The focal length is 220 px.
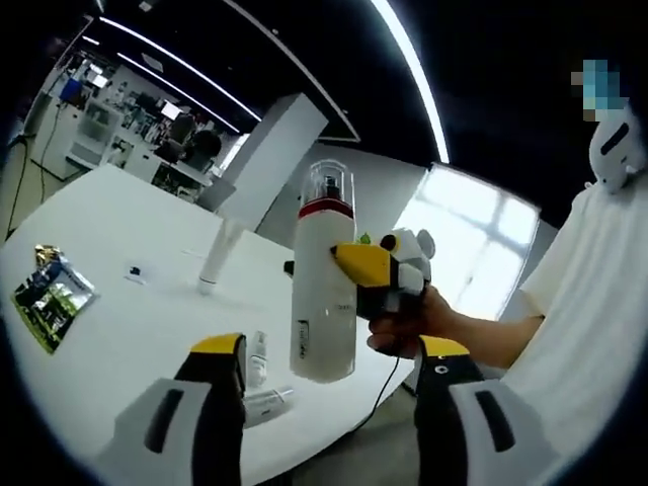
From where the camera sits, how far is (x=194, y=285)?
0.408 meters

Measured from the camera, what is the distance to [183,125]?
8.768 ft

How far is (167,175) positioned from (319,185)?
2.842m

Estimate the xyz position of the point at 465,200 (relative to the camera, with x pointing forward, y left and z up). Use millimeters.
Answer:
(2323, -1782, 553)

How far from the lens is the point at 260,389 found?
0.264 m

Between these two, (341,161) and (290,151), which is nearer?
(290,151)

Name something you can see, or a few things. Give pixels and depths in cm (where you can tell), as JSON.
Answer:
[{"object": "white tube", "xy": [218, 258], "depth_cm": 39.9}, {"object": "tall white bottle", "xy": [324, 294], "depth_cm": 12.9}, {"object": "shiny green sachet", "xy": [51, 294]}, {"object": "white table", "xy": [132, 324]}]

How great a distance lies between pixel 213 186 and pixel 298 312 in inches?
92.89

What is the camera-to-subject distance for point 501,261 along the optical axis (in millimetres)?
1881

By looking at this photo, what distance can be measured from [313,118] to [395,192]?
5.573 ft

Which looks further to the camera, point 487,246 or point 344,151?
point 344,151

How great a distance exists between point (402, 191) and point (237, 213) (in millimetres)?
2365

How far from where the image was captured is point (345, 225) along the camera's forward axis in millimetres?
150

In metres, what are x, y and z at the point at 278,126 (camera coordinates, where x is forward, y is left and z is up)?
(2.641, 0.690, 1.659)

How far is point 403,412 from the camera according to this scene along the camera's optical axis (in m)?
1.478

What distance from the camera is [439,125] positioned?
1.737m

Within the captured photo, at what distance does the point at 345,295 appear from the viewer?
13.4cm
